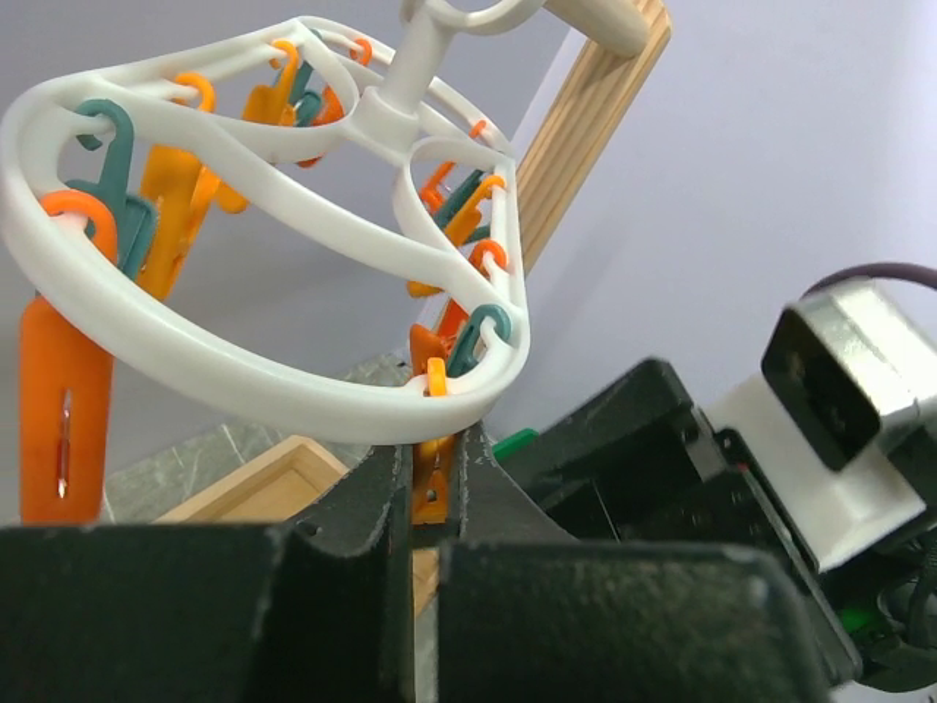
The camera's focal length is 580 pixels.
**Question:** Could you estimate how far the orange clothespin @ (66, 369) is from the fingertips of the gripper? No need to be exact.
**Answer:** 8 centimetres

